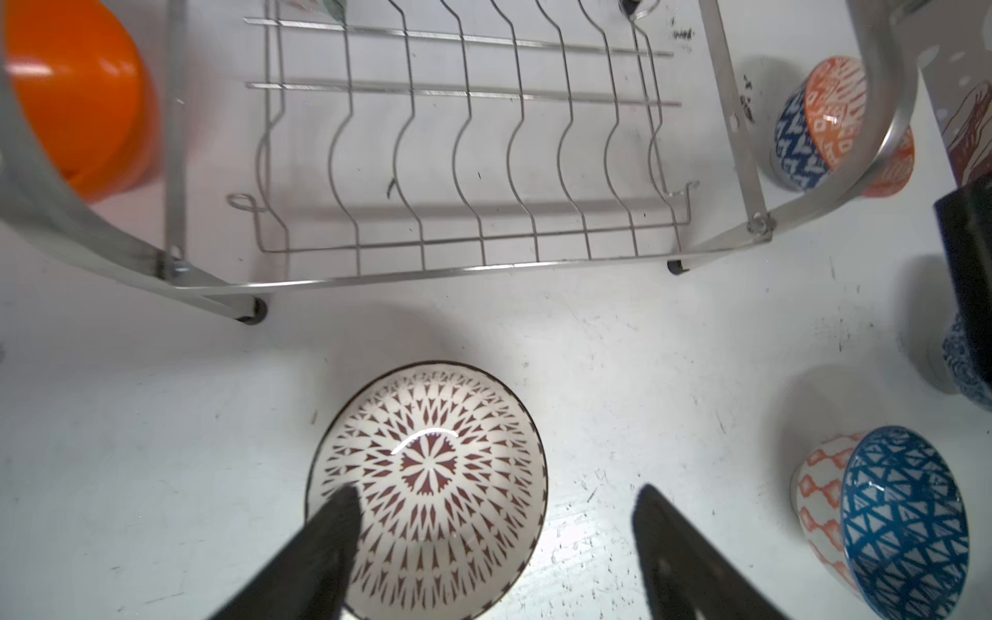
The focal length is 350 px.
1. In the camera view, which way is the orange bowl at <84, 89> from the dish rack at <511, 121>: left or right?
left
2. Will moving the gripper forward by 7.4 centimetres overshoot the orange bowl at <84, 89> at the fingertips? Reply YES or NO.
NO.
